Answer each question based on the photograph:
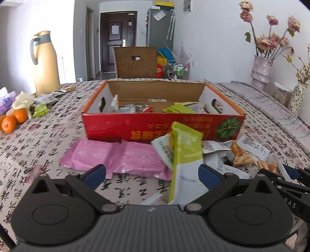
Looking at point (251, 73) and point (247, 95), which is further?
point (251, 73)

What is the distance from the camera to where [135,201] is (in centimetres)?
17.2

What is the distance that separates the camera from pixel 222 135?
0.923 feet

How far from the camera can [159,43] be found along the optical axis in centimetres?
268.4

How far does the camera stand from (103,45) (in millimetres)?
3878

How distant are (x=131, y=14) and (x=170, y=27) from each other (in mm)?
2029

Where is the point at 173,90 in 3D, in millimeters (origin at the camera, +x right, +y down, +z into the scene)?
(58, -114, 447)

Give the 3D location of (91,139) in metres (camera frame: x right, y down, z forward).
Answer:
(-0.120, 0.026, 0.256)

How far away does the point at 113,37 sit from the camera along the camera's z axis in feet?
12.521

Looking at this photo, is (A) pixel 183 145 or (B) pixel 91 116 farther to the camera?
(B) pixel 91 116

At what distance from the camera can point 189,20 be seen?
1.754 m

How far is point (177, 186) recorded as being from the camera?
14.4 centimetres

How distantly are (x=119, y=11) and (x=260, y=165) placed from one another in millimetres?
4944

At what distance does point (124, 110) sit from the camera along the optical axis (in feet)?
1.047

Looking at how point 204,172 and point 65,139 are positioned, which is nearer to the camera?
point 204,172

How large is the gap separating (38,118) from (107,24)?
4629 mm

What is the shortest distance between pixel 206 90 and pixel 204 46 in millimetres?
1429
